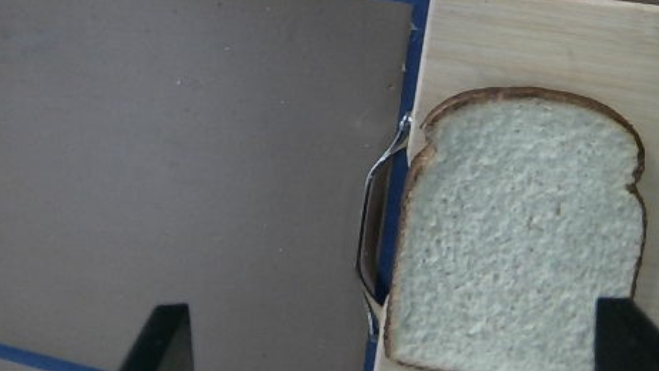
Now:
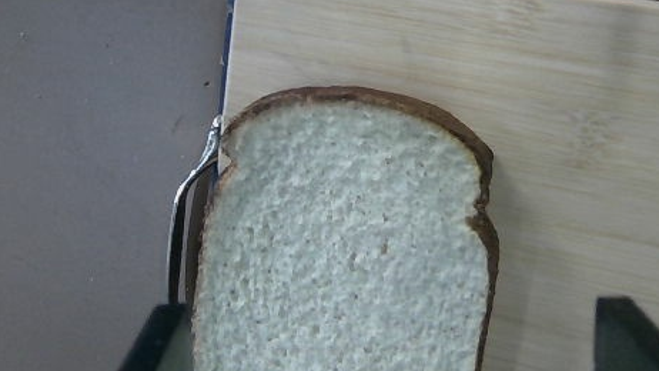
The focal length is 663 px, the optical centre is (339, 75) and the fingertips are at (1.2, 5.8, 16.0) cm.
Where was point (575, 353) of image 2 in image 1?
out of view
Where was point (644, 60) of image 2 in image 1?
out of view
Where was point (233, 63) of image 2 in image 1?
[424, 70]
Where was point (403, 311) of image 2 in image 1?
[570, 259]
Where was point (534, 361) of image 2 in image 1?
out of view
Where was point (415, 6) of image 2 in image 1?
[579, 24]
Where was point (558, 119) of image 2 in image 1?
out of view
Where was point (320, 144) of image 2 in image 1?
[506, 132]
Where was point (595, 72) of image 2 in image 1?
out of view
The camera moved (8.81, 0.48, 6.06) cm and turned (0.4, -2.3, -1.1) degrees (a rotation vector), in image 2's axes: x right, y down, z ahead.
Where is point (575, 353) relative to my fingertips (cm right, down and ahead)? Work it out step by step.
In image 1: out of view, so can't triangulate
Depth by eye ≈ 21.9 cm
Right of the camera = (x - centre x) * depth / focal length = (575 - 339) * 21.9 / 663 = 7.8 cm
Down from the camera = (y - centre y) * depth / focal length = (353 - 75) * 21.9 / 663 = 9.2 cm
Offset = (right, down, depth) - fingertips = (7.8, 9.2, 21.9) - (1.2, 5.8, 16.0) = (6.6, 3.4, 5.9) cm
Between the fingers? no
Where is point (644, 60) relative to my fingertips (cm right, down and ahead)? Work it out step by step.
In image 1: out of view, so can't triangulate
Depth by eye ≈ 20.1 cm
Right of the camera = (x - centre x) * depth / focal length = (644 - 339) * 20.1 / 663 = 9.2 cm
Down from the camera = (y - centre y) * depth / focal length = (60 - 75) * 20.1 / 663 = -0.5 cm
Offset = (right, down, depth) - fingertips = (9.2, -0.5, 20.1) - (1.2, 5.8, 16.0) = (8.0, -6.3, 4.1) cm
Between the fingers? no
